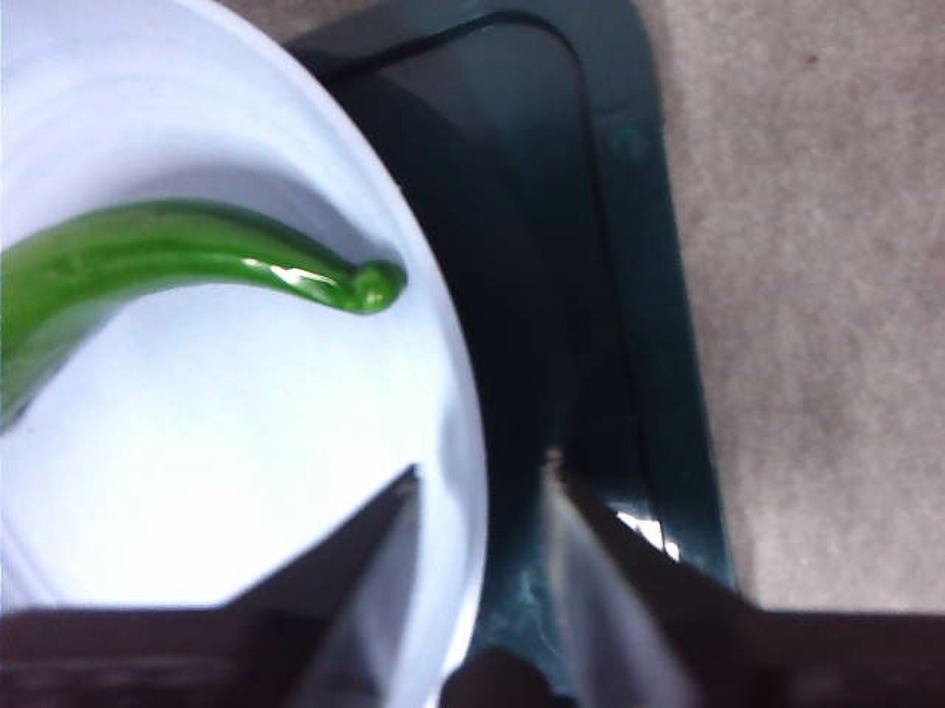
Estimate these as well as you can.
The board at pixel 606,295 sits five centimetres from the gripper's fingertips.
